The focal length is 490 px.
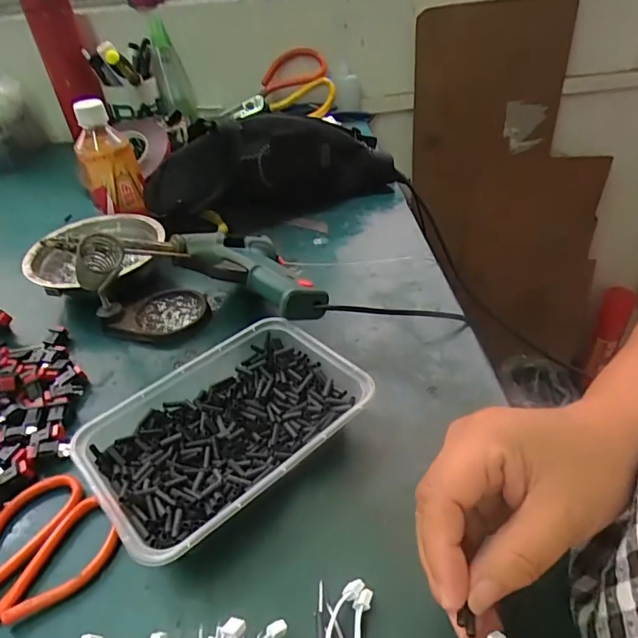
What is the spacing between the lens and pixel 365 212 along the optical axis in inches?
21.80

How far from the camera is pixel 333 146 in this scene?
22.02 inches

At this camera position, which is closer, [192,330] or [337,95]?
[192,330]

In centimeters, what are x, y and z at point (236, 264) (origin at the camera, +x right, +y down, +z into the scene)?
(-6.8, -4.5, 40.4)

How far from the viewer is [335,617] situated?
0.236m

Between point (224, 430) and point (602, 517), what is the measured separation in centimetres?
21.3

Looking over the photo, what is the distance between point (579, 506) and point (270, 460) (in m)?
0.169

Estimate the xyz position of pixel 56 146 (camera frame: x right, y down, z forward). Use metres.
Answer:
(-0.419, -0.275, 0.780)

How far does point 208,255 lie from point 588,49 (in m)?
0.660

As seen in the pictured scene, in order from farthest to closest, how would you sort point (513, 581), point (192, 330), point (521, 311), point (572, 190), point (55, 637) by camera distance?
1. point (521, 311)
2. point (572, 190)
3. point (192, 330)
4. point (55, 637)
5. point (513, 581)

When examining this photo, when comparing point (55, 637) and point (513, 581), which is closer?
point (513, 581)

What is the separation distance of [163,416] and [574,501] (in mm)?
242

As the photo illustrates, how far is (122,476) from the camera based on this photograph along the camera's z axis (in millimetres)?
283

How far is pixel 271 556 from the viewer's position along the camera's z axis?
270 mm

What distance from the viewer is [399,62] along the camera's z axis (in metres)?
0.765

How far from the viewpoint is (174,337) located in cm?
41.4

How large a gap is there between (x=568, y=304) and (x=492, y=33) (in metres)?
0.539

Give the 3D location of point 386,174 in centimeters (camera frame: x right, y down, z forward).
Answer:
(8.1, -17.3, 58.5)

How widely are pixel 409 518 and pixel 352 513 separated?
3.1 centimetres

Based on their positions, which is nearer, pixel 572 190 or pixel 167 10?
pixel 167 10

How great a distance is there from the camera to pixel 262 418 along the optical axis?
329 millimetres

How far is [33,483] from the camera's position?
0.313 metres

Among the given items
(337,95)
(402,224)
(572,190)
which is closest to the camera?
(402,224)
